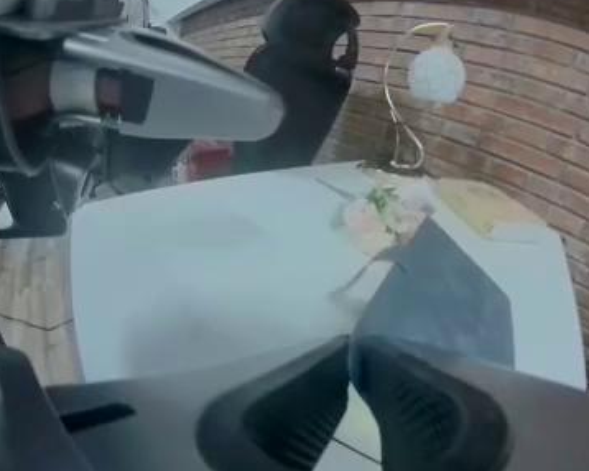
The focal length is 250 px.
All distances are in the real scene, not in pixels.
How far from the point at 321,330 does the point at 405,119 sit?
729 mm

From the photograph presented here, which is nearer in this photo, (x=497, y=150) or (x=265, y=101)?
(x=265, y=101)

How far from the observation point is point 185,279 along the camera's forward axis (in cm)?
25.2

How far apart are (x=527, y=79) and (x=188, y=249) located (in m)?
0.812

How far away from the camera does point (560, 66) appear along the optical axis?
296mm

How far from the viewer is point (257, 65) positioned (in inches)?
15.51

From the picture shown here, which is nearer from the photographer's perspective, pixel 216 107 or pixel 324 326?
pixel 216 107

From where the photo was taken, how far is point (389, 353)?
89 mm

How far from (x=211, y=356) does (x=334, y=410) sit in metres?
0.118

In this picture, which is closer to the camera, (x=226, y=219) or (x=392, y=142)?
(x=226, y=219)

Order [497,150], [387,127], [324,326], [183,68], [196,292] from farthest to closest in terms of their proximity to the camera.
1. [387,127]
2. [497,150]
3. [196,292]
4. [324,326]
5. [183,68]

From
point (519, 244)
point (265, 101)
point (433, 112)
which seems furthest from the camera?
point (433, 112)

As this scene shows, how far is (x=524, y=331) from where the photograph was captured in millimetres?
193

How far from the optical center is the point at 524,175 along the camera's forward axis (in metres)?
0.459

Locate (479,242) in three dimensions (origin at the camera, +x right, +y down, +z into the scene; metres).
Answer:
(0.314, 0.019, 0.349)

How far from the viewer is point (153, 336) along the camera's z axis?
19.4 centimetres

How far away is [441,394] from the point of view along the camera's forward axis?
0.059 meters

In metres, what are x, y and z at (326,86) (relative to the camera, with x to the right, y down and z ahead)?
(0.066, -0.379, 0.568)

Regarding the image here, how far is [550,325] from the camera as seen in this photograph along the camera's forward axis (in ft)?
0.631

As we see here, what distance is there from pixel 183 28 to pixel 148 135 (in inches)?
107.22

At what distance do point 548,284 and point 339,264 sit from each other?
0.339 metres

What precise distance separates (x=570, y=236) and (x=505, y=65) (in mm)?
509

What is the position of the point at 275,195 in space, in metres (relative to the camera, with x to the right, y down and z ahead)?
(-0.034, -0.069, 0.435)
